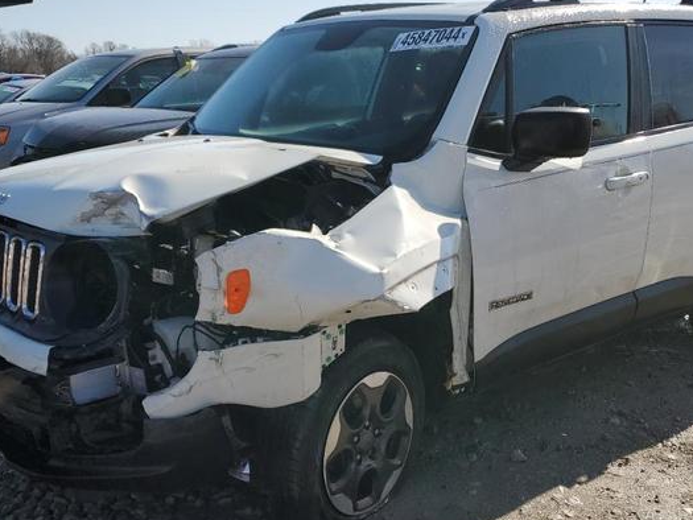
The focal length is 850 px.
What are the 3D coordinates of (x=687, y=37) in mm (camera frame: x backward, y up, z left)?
(-4594, 1198, -1835)

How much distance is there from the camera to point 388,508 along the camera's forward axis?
11.2 feet

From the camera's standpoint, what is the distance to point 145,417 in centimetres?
278

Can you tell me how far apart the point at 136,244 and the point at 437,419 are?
199 centimetres

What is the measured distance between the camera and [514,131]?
3.46 m

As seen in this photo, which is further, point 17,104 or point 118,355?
point 17,104

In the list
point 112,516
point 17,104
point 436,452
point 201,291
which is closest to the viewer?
point 201,291

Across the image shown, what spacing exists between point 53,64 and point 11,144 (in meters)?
60.0

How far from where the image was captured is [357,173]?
3.29 meters

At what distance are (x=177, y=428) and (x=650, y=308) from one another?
269cm

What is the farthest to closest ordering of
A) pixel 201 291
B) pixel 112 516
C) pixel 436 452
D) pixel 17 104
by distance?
pixel 17 104, pixel 436 452, pixel 112 516, pixel 201 291

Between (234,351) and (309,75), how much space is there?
1.83 meters

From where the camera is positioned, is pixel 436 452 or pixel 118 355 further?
pixel 436 452

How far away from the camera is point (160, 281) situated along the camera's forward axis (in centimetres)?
292

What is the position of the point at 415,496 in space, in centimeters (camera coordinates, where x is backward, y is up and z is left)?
(-352, -98, -28)

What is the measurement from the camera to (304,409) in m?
2.94

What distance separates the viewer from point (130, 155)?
3381 mm

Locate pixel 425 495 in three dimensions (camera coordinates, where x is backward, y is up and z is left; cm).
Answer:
(-353, -98, -33)

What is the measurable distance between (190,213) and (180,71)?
5.60 meters

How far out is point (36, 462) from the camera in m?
2.83

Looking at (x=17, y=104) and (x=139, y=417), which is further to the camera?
(x=17, y=104)

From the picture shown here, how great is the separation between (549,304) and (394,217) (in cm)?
106

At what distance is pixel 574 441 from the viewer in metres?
4.07
